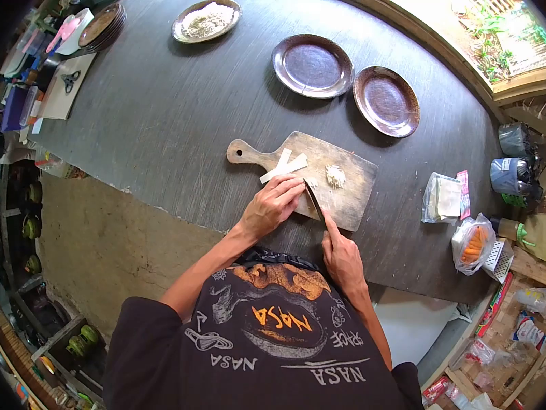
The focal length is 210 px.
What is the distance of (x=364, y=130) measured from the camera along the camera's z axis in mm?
427

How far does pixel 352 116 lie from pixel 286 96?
157 mm

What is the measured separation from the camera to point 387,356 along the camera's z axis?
1.034 feet

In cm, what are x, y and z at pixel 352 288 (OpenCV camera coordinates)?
(15.4, 16.1, 36.1)

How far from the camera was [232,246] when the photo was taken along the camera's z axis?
39.0cm

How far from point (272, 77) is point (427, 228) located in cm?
56.1

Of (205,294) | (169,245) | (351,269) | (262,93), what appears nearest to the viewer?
(205,294)

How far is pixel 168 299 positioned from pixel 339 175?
0.425 m

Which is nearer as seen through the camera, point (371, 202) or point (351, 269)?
point (351, 269)

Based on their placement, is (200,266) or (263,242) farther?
(263,242)

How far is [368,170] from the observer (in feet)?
1.399

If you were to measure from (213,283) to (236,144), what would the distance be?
26.9cm

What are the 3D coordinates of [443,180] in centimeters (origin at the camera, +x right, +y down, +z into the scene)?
(45.5, -7.0, 42.2)

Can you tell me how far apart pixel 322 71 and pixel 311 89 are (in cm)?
6.8

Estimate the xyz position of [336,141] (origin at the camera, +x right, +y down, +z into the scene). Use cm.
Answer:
(13.7, -13.9, 43.0)

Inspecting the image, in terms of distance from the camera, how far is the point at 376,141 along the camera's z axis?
1.414ft

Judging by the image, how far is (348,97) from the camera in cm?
42.5

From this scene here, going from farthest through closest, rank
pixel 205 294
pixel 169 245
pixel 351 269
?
pixel 169 245 → pixel 351 269 → pixel 205 294

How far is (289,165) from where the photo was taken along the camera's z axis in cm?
41.7

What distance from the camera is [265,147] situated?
0.427 metres

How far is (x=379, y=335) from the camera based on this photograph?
334mm

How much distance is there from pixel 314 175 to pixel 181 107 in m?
0.336

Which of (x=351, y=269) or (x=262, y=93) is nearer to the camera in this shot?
(x=351, y=269)
